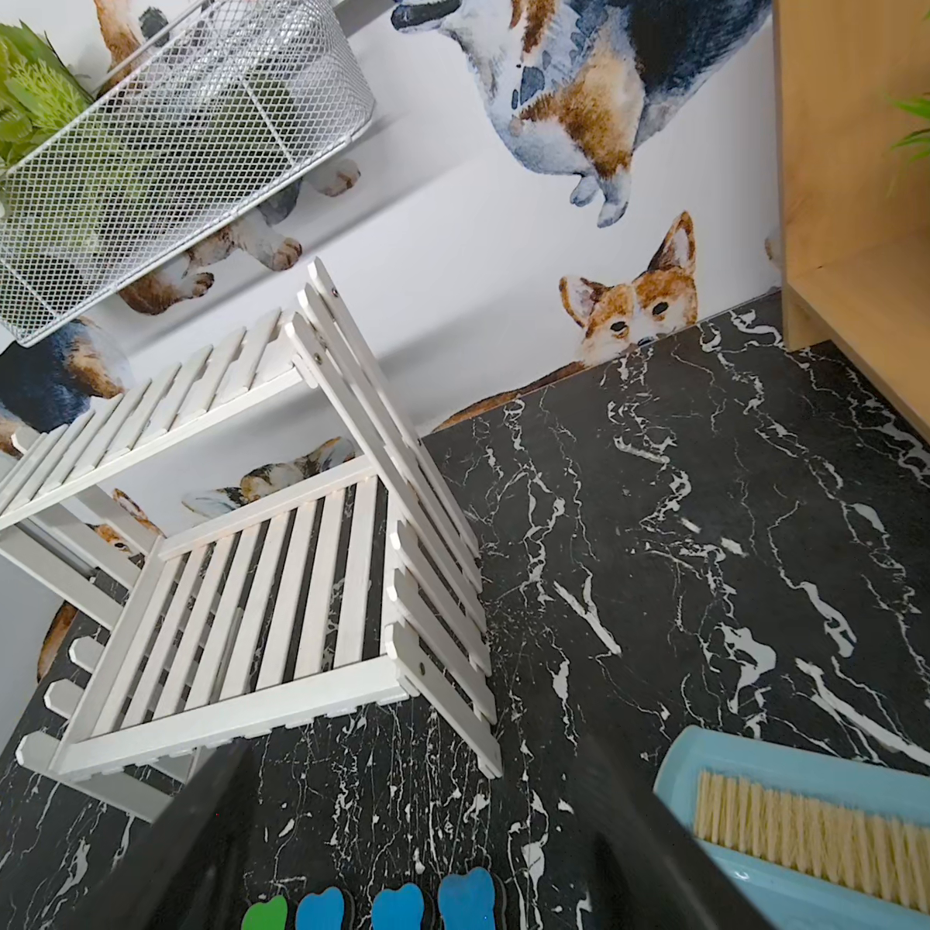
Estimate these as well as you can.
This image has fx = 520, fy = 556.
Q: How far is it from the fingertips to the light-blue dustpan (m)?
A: About 0.284 meters straight-line.
